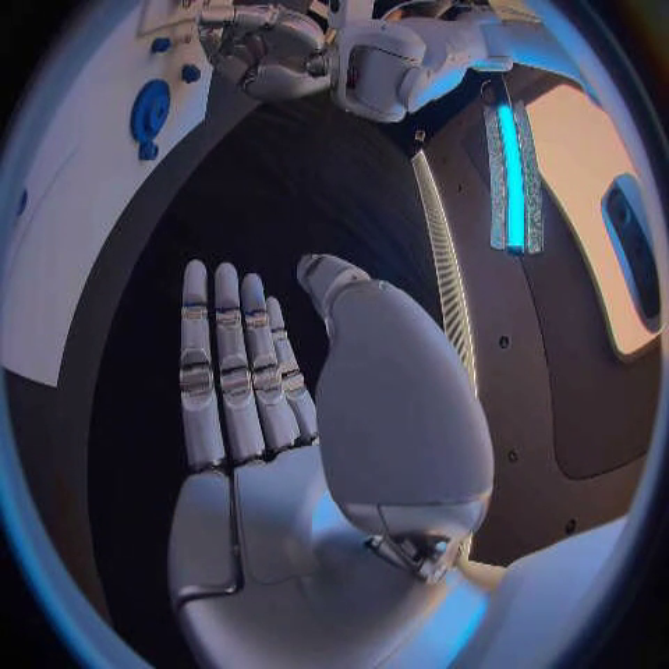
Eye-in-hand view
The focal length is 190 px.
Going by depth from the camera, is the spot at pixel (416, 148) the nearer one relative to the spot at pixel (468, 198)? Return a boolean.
False

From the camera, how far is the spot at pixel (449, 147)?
Maybe 1.6 metres.

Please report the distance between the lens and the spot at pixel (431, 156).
The camera is 1.9 metres from the spot at pixel (431, 156).

